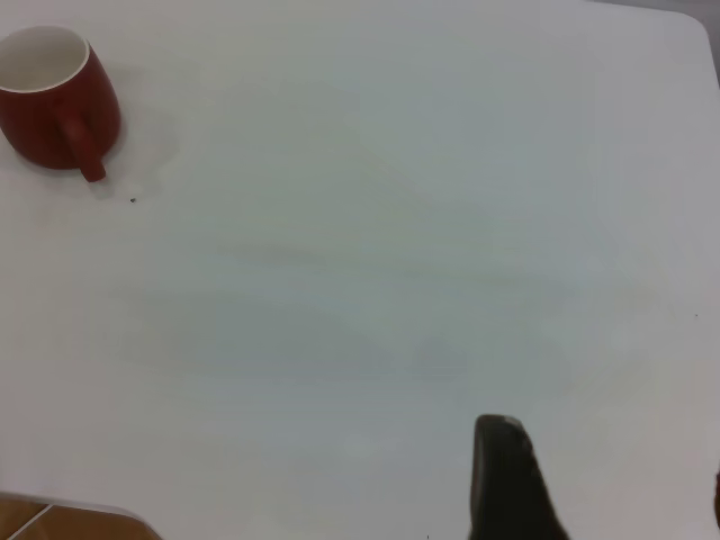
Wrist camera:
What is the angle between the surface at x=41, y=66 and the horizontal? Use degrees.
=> 53
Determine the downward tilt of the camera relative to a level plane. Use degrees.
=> 59
